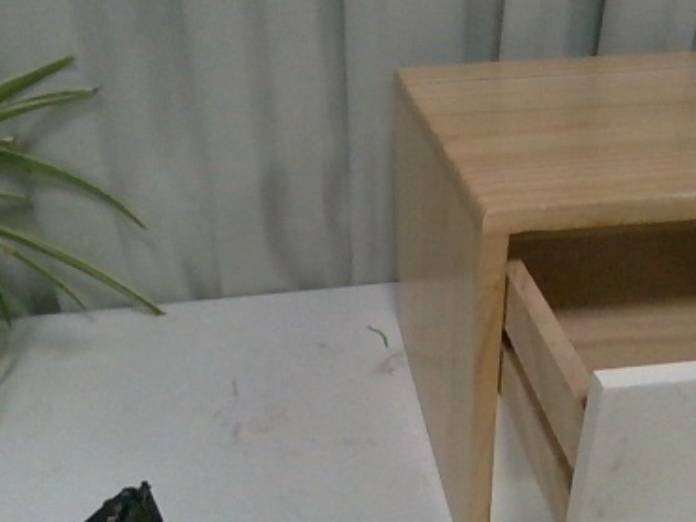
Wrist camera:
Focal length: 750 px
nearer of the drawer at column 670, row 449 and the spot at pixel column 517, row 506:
drawer at column 670, row 449
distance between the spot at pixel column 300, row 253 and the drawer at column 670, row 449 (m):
0.459
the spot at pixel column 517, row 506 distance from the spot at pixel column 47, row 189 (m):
0.431
